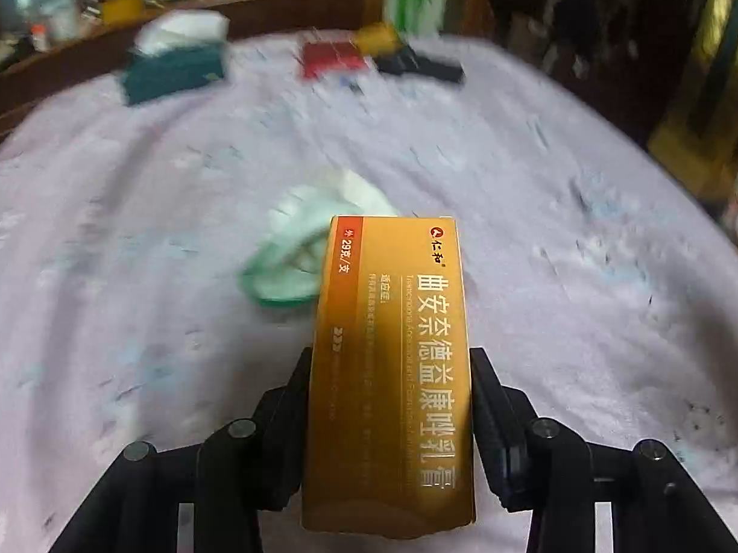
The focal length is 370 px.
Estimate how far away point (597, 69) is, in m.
2.531
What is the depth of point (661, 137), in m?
1.600
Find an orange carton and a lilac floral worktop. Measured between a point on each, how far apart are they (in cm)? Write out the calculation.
Orange carton: at (392, 373), depth ≈ 10.1 cm
Lilac floral worktop: at (609, 283), depth ≈ 22.2 cm
Difference in the image plane ≈ 14.8 cm
Depth difference = 22.2 - 10.1 = 12.1 cm
Distance = sqrt(difference in the image plane^2 + depth difference^2) = sqrt(14.8^2 + 12.1^2) = 19.1 cm
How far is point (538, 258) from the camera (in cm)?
23.3
